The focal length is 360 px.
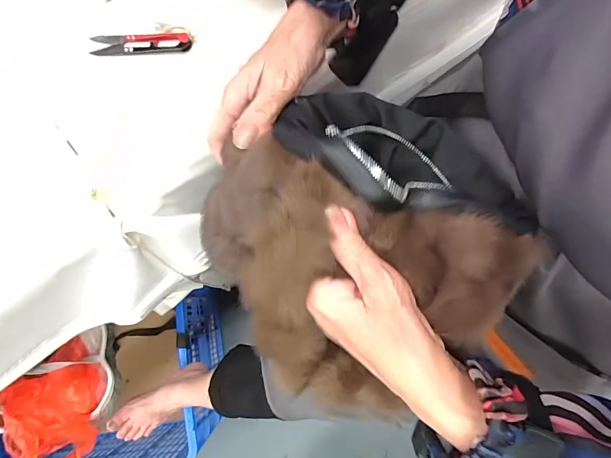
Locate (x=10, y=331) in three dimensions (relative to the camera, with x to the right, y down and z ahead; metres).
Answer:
(-0.310, 0.107, 0.383)

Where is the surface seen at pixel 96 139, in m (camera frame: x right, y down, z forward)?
(-0.215, -0.092, 0.374)

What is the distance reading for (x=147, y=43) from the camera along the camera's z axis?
1.224 ft

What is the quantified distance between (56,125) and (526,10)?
430 mm

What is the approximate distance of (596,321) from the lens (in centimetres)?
29.0

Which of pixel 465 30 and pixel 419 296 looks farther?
pixel 465 30

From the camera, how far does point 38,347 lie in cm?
44.7

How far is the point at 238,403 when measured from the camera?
1.859 feet

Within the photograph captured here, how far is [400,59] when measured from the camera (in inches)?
19.54

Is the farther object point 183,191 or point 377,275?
point 183,191

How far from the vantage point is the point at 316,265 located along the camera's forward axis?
216 millimetres

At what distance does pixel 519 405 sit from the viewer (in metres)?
0.180

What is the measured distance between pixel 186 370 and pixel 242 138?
2.123 ft

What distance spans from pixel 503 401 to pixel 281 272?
130 millimetres

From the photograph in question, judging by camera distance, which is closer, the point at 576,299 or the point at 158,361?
the point at 576,299

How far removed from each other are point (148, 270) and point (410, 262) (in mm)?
314

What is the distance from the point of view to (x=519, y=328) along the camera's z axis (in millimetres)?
321

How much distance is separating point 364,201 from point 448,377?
0.359ft

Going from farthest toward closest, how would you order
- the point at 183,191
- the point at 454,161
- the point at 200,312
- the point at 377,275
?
the point at 200,312, the point at 183,191, the point at 454,161, the point at 377,275

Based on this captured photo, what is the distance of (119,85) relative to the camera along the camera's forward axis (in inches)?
14.90

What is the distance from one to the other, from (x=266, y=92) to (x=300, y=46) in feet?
0.138

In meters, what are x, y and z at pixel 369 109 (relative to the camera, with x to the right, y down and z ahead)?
(0.050, -0.093, 0.282)

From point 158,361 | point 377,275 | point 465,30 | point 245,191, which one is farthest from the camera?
point 158,361
